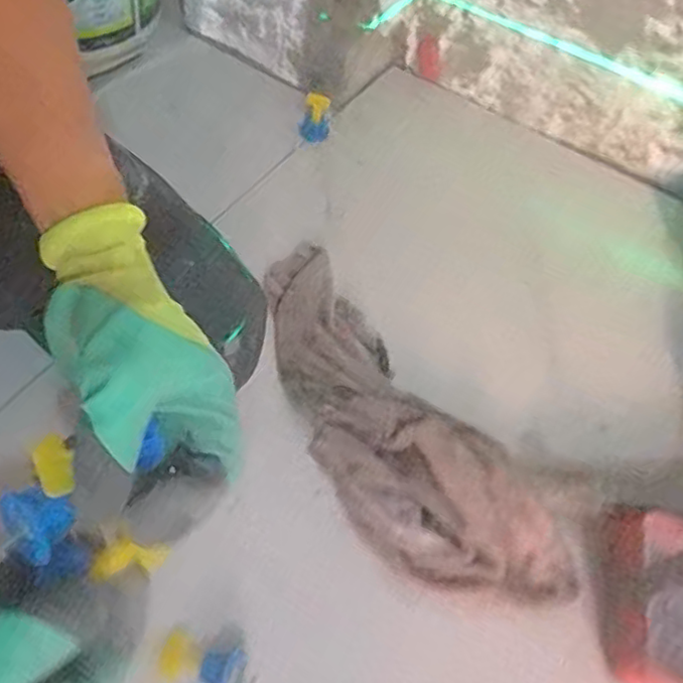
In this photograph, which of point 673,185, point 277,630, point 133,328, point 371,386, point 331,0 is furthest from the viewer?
point 673,185

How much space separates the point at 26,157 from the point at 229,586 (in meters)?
0.329

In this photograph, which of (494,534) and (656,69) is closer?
(494,534)

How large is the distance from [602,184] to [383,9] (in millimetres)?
303

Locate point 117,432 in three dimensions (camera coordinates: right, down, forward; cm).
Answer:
(-10.0, 4.0, 28.6)

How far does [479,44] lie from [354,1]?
0.569 feet

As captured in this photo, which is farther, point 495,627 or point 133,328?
point 495,627

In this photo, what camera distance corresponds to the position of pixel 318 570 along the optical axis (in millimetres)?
500

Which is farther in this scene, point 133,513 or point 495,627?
point 495,627

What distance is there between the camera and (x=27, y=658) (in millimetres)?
257

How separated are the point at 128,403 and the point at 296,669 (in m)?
0.265

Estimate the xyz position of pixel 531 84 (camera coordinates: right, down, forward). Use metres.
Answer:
(0.210, -0.291, 0.727)

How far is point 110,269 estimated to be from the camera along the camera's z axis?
299 mm

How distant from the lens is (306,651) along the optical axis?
0.477 m

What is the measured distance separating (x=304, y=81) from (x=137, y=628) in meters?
0.616

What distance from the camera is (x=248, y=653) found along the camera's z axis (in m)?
0.469

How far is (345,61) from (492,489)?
0.469 metres

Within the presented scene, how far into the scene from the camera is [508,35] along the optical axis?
69.9 cm

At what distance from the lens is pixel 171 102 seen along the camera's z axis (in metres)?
0.849

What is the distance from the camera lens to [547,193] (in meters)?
0.743

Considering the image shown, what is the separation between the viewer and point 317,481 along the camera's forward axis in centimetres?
52.5

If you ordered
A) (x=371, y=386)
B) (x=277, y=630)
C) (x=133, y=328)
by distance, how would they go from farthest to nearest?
(x=371, y=386)
(x=277, y=630)
(x=133, y=328)

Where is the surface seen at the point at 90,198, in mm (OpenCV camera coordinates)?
(-128, -72, 306)
